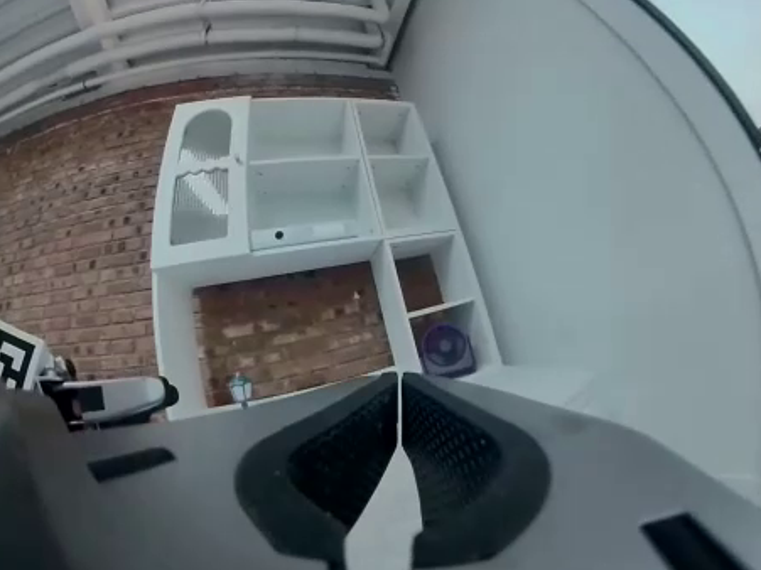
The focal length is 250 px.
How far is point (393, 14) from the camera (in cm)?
130.6
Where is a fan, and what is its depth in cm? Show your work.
Pixel: (446, 349)
Endpoints: (420, 355), (471, 344)
Apparent size = sqrt((471 - 420)^2 + (355 - 344)^2) = 52 px
Real size: about 17.3 cm
Depth = focal length * real size / apparent size = 250 * 17.3 / 52 = 83.2 cm
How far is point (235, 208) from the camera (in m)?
0.70
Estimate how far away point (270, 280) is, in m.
0.98
